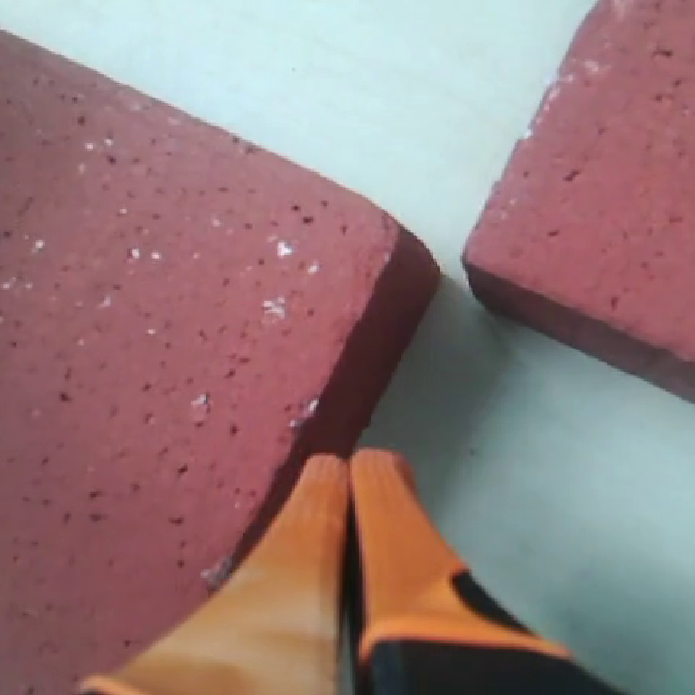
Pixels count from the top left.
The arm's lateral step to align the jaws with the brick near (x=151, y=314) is 0.04 meters to the left.
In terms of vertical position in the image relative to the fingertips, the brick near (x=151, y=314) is further up.
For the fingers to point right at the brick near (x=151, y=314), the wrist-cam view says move up.
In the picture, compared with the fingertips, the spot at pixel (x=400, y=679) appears lower.
